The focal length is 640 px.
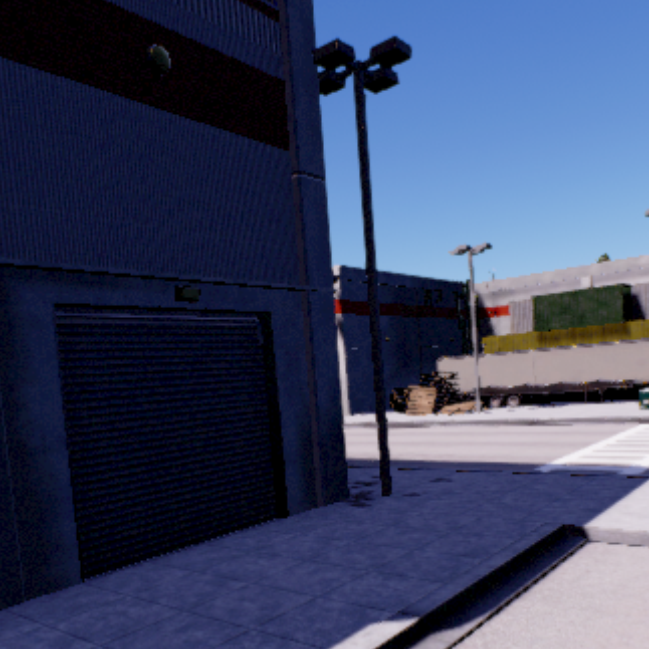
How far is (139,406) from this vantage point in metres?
11.3

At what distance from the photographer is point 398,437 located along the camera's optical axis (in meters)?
31.2

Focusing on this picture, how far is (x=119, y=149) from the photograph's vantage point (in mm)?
11405

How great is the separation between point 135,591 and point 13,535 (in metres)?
1.92

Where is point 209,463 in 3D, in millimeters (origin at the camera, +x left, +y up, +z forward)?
(2291, -2811, 12409)

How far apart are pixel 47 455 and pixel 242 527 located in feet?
15.6

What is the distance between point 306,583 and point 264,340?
249 inches

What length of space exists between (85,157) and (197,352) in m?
3.89

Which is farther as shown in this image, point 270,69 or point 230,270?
point 270,69

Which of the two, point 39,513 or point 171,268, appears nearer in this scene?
point 39,513

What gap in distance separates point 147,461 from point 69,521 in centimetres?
197

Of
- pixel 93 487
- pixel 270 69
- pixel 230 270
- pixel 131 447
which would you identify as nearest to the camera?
pixel 93 487

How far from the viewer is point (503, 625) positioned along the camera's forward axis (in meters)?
7.37

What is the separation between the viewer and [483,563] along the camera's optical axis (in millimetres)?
9003

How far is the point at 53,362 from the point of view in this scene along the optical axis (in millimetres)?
9823

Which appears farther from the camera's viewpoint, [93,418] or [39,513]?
[93,418]

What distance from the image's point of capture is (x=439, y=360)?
5027 cm

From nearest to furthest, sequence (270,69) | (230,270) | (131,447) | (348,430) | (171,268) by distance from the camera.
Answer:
1. (131,447)
2. (171,268)
3. (230,270)
4. (270,69)
5. (348,430)

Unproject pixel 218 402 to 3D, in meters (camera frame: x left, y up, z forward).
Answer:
(2.16, -1.65, 12.80)

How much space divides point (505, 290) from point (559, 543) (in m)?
54.9

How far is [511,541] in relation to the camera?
1017 cm

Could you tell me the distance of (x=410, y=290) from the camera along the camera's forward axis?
56.1m

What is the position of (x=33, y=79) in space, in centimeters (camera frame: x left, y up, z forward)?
(442, 358, 1035)
